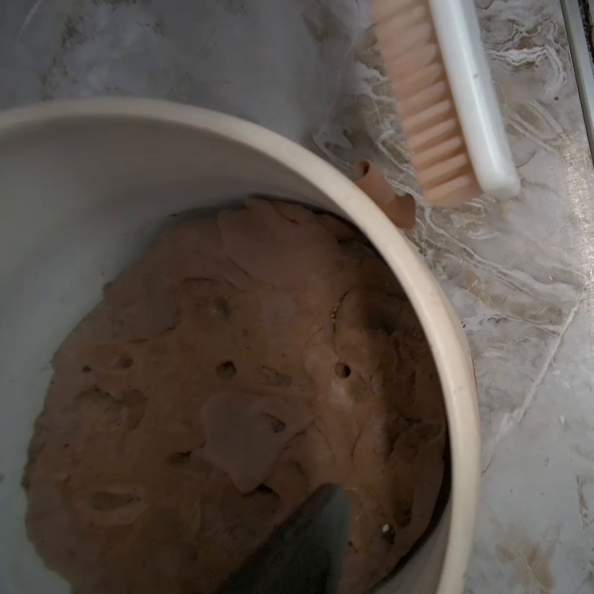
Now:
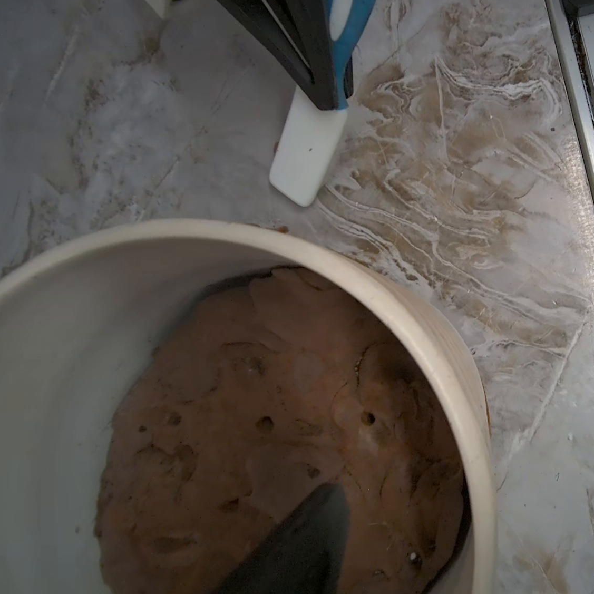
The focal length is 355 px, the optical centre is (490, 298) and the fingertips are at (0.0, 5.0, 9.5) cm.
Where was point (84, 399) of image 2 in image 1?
[19, 328]
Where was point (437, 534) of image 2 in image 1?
[412, 503]
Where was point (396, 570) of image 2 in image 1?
[366, 542]
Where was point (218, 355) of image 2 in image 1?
[179, 291]
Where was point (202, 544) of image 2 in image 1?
[145, 501]
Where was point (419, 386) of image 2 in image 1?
[401, 336]
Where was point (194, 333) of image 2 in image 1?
[153, 266]
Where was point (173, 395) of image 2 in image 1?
[125, 333]
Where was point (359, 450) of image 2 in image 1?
[330, 404]
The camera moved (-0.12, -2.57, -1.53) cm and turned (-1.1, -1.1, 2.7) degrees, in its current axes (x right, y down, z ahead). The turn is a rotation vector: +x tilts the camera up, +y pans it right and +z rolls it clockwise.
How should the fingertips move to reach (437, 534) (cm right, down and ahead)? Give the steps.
Same point in image 1: (412, 503)
Lens distortion: small, but non-square pixels can throw off triangulation
Depth by eye ≈ 17.3 cm
Right of the camera ≈ -2.6 cm
Down from the camera ≈ 10.7 cm
Offset = (right, down, depth) − fingertips = (-2.6, 10.7, 17.3) − (0.0, 5.0, 9.5) = (-2.6, 5.7, 7.8) cm
Between the fingers? no
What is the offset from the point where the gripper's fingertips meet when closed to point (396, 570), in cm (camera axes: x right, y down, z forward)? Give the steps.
Same point in image 1: (366, 542)
Lens distortion: small, but non-square pixels can throw off triangulation
Depth by eye ≈ 17.3 cm
Right of the camera ≈ -4.6 cm
Down from the camera ≈ 12.4 cm
Offset = (right, down, depth) − fingertips = (-4.6, 12.4, 17.3) − (0.0, 5.0, 9.5) = (-4.6, 7.4, 7.8) cm
Between the fingers? no
